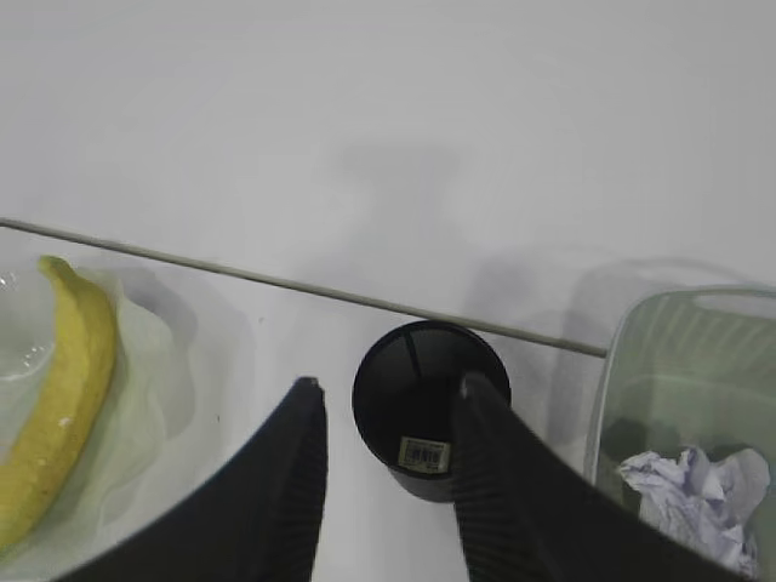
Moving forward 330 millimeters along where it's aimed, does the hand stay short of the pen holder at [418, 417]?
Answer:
No.
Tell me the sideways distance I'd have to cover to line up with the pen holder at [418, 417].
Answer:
Right: 1.0 inches.
